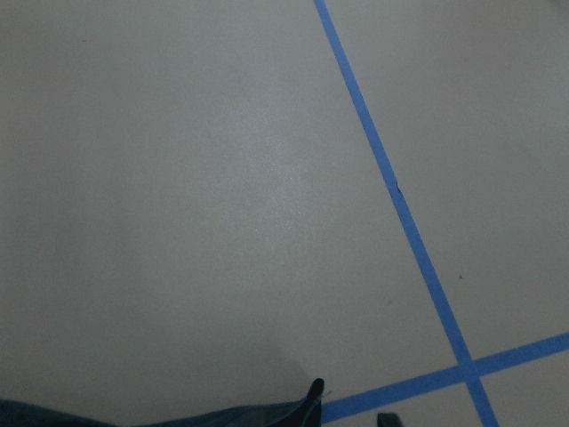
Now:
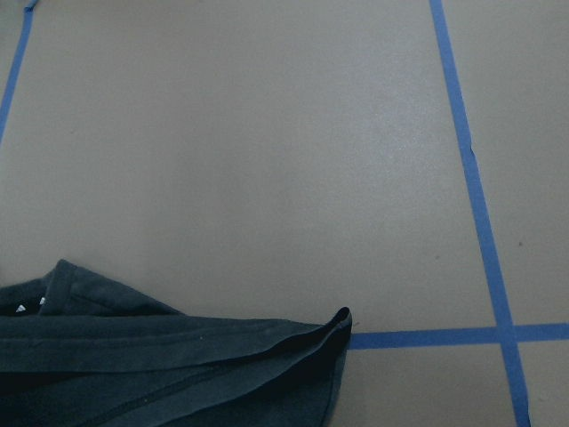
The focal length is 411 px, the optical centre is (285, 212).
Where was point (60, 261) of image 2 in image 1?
out of view
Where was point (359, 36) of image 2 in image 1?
[271, 81]
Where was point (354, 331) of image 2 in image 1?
[324, 401]
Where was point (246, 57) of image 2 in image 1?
[150, 103]
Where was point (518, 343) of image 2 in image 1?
[481, 378]
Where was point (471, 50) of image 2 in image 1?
[379, 93]
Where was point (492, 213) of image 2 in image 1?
[430, 250]
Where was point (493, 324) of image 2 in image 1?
[455, 363]
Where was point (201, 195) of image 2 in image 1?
[114, 267]
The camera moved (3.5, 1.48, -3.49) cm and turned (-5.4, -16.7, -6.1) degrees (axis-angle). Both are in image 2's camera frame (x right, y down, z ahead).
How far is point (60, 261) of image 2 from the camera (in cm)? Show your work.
Same point in image 1: out of view, so can't triangulate
Estimated depth ~ 31.7 cm
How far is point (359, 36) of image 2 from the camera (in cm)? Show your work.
Same point in image 1: (271, 81)
Lens distortion: small
Corrected for the turn = (271, 81) rotated by (5.4, 16.7, 6.1) degrees = (412, 36)
Parallax in x = 412 - 359 = 53 px
Pixels from centre = 412 - 285 = 127 px
Depth = (focal length * move right - pixels from centre * move ahead) / parallax = (411 * 3.5 - 127 * (-3.49)) / 53 = (1438.5 - (-443.23)) / 53 = 1881.73 / 53 = 35.5 cm
